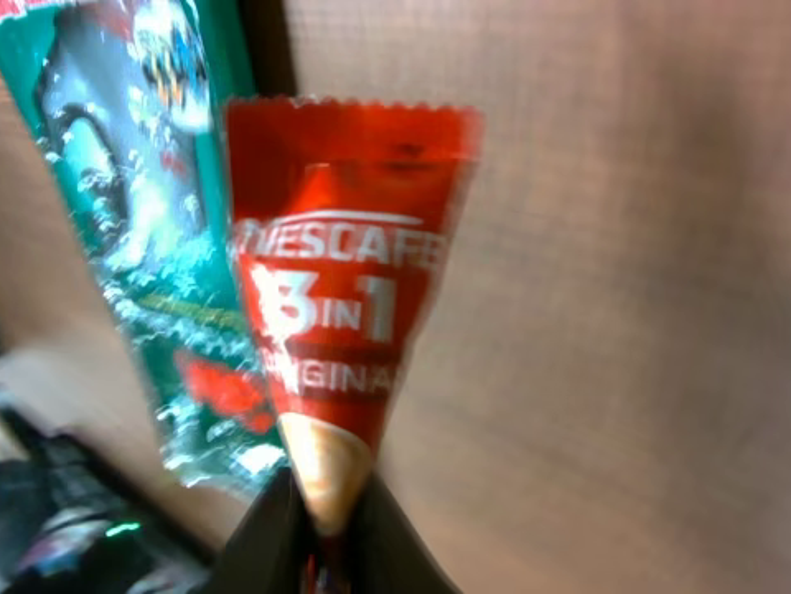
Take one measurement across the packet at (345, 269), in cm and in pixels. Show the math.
True span ≈ 6.1 cm
Endpoints: (336, 539), (352, 103)
Span in pixels = √((352 − 336)² + (539 − 103)²) = 436 px
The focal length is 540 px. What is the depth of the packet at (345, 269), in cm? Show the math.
Depth = focal length × true span ÷ span in pixels = 540 × 6.1 ÷ 436 = 7.6 cm
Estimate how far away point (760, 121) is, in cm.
8.6
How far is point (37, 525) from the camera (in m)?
0.496
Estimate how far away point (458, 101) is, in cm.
11.5
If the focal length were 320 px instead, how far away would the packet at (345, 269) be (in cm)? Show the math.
Depth = focal length × true span ÷ span in pixels = 320 × 6.1 ÷ 436 = 4.5 cm
